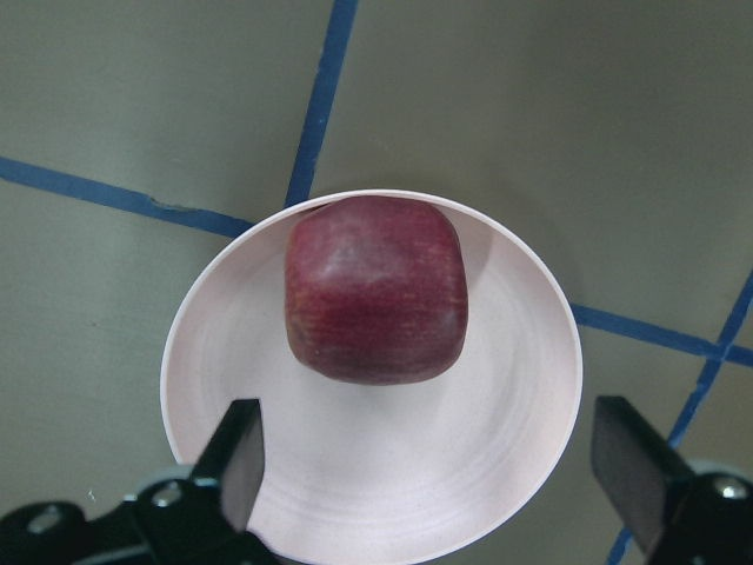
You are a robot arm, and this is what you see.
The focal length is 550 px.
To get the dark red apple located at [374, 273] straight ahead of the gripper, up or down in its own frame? up
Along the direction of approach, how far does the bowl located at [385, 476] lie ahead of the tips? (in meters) 0.123 m
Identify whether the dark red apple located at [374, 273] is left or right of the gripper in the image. left
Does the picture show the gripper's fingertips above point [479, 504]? yes
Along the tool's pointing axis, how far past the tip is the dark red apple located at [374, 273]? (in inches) 1.4 in
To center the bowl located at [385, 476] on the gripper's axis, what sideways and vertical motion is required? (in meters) left by 0.015 m, down by 0.095 m
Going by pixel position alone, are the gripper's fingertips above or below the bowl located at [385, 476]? above
